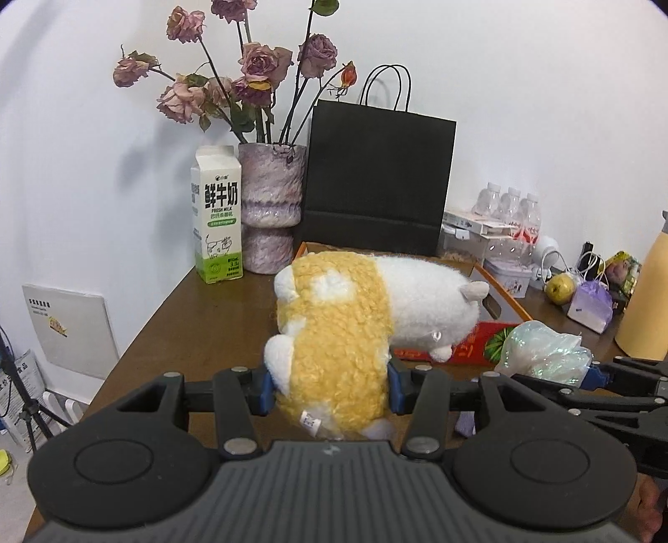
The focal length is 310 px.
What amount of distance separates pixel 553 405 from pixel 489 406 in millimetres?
20

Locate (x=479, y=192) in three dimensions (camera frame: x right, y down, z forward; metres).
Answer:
(0.333, -0.196, 0.636)

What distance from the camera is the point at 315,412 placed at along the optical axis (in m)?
0.105

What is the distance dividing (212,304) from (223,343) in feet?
0.340

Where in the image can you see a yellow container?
(647, 293)

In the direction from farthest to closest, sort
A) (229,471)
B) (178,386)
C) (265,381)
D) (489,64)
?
(489,64)
(265,381)
(178,386)
(229,471)

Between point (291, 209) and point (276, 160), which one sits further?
point (291, 209)

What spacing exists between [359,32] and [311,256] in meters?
0.600

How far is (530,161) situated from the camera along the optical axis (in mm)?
605

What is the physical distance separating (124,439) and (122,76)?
543 mm

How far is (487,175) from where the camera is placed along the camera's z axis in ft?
2.038

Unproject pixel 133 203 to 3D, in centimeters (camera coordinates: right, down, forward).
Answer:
(-46.3, -17.5, 60.5)

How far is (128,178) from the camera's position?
58.1 centimetres

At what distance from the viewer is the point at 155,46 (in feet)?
1.520

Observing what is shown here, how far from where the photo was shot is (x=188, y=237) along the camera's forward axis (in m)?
0.647

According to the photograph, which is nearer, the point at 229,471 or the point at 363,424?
the point at 229,471

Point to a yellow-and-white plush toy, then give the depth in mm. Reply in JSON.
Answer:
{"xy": [359, 317], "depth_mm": 131}

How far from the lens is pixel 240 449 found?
0.189 feet

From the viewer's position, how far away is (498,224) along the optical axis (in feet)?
1.705
